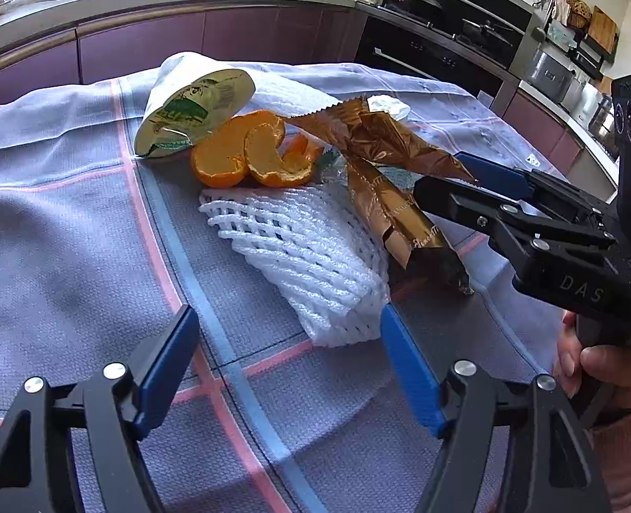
how far is it the spot at pixel (464, 378) to the spot at pixel (170, 344)
a. 16.1 inches
b. 5.7 inches
c. 3.4 inches
d. 9.6 inches
Answer: c.
What's the camera depth reading for the spot at pixel (340, 127)?
a. 13.5 inches
b. 8.4 inches
c. 5.3 inches
Answer: c.
Estimate the distance from the camera to the spot at pixel (498, 135).
a. 34.1 inches
b. 17.0 inches
c. 68.5 inches
Answer: b.
